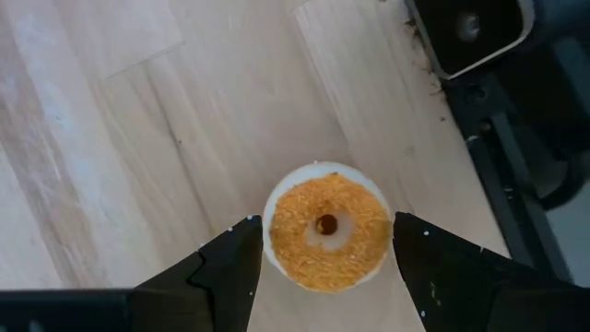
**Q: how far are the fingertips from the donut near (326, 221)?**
9mm

